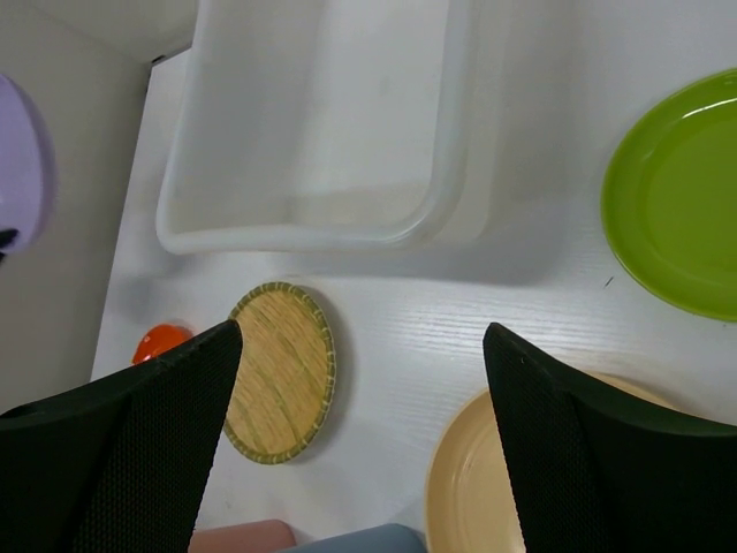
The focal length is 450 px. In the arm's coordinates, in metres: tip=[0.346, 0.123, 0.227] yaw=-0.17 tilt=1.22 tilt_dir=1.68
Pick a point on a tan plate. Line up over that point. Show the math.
Tan plate: pixel (469, 501)
Where the gripper would land: (554, 361)
Error right in the image ~ -0.069 m
Error up in the image ~ -0.098 m
Image right, in the arm's axes = (cos(yaw), sin(yaw)) = (cos(-0.17), sin(-0.17)) = (0.986, -0.169)
Image up, in the arm's axes = (-sin(yaw), cos(yaw)) = (0.169, 0.986)
Move = error right * image right + error up * image up = -0.069 * (0.986, -0.169) + (-0.098) * (0.169, 0.986) = (-0.085, -0.085) m
Target = tip + move = (0.346, 0.123) + (-0.085, -0.085) = (0.261, 0.038) m
Length of the move = sqrt((-0.085)**2 + (-0.085)**2) = 0.120 m
Lined up already (within 0.02 m)? 0.120 >= 0.02, so no
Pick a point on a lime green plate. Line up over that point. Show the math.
Lime green plate: pixel (669, 196)
Where the gripper would land: (554, 361)
Error right in the image ~ 0.082 m
Error up in the image ~ 0.099 m
Image right, in the arm's axes = (cos(yaw), sin(yaw)) = (cos(-0.17), sin(-0.17)) = (0.986, -0.169)
Image up, in the arm's axes = (-sin(yaw), cos(yaw)) = (0.169, 0.986)
Move = error right * image right + error up * image up = 0.082 * (0.986, -0.169) + 0.099 * (0.169, 0.986) = (0.098, 0.084) m
Target = tip + move = (0.346, 0.123) + (0.098, 0.084) = (0.444, 0.207) m
Length of the move = sqrt(0.098**2 + 0.084**2) = 0.129 m
Lined up already (within 0.02 m)? 0.129 >= 0.02, so no
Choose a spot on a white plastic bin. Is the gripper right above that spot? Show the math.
White plastic bin: pixel (336, 127)
Where the gripper would land: (554, 361)
Error right in the image ~ -0.199 m
Error up in the image ~ 0.249 m
Image right, in the arm's axes = (cos(yaw), sin(yaw)) = (cos(-0.17), sin(-0.17)) = (0.986, -0.169)
Image up, in the arm's axes = (-sin(yaw), cos(yaw)) = (0.169, 0.986)
Move = error right * image right + error up * image up = -0.199 * (0.986, -0.169) + 0.249 * (0.169, 0.986) = (-0.154, 0.279) m
Target = tip + move = (0.346, 0.123) + (-0.154, 0.279) = (0.192, 0.402) m
Length of the move = sqrt((-0.154)**2 + 0.279**2) = 0.319 m
Lined up (within 0.02 m)? 0.319 >= 0.02, so no
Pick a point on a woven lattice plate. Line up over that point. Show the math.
Woven lattice plate: pixel (285, 383)
Where the gripper would land: (554, 361)
Error right in the image ~ -0.262 m
Error up in the image ~ -0.014 m
Image right, in the arm's axes = (cos(yaw), sin(yaw)) = (cos(-0.17), sin(-0.17)) = (0.986, -0.169)
Image up, in the arm's axes = (-sin(yaw), cos(yaw)) = (0.169, 0.986)
Move = error right * image right + error up * image up = -0.262 * (0.986, -0.169) + (-0.014) * (0.169, 0.986) = (-0.261, 0.030) m
Target = tip + move = (0.346, 0.123) + (-0.261, 0.030) = (0.085, 0.153) m
Length of the move = sqrt((-0.261)**2 + 0.030**2) = 0.263 m
Lined up already (within 0.02 m)? 0.263 >= 0.02, so no
